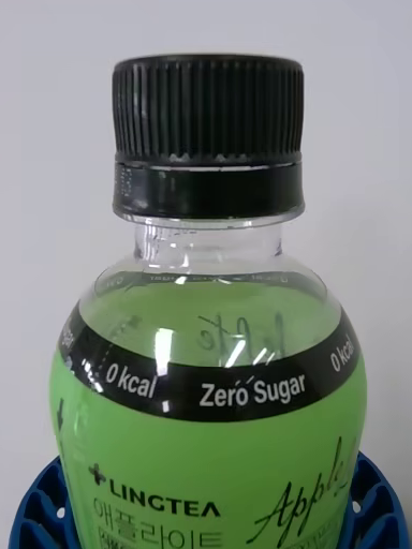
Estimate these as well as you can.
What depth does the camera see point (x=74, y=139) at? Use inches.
10.8 inches
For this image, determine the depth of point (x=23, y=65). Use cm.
27.7 centimeters
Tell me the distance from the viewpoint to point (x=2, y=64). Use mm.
280 millimeters
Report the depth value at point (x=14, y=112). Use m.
0.282 meters
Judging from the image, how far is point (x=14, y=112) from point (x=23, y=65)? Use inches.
1.1 inches
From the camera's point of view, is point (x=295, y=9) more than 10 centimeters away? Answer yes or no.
yes
